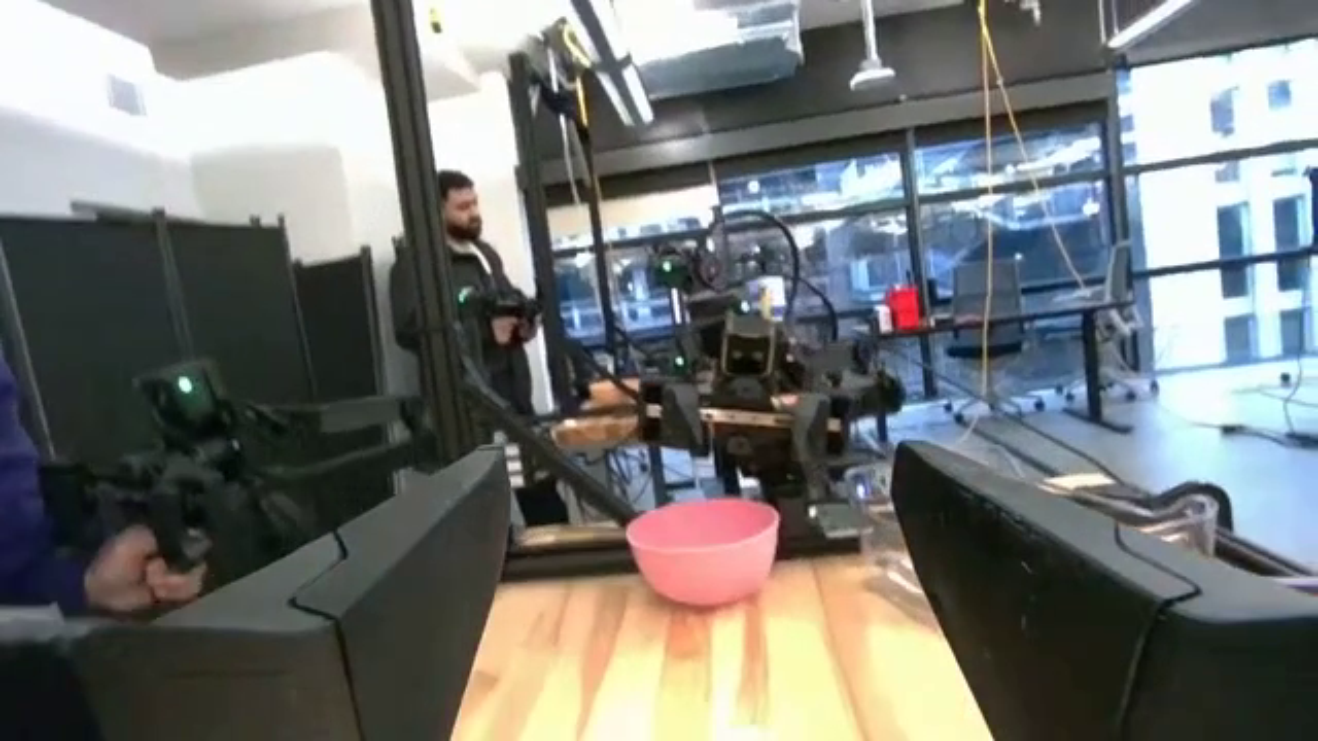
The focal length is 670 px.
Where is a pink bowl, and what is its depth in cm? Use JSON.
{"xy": [725, 525], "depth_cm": 70.7}
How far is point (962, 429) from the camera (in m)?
4.354
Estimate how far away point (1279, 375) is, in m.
4.375
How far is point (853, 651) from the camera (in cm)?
52.4
